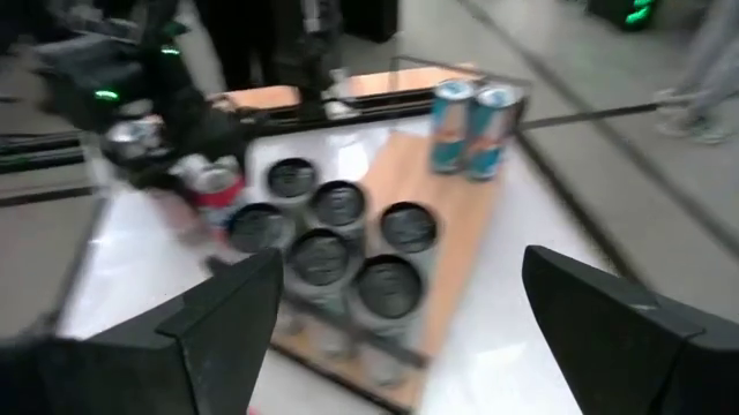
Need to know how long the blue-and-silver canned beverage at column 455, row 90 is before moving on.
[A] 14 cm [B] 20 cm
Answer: A
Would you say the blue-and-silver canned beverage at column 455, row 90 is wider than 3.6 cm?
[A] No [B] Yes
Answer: B
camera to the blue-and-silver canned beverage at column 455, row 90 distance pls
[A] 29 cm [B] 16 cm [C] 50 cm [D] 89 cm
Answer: C
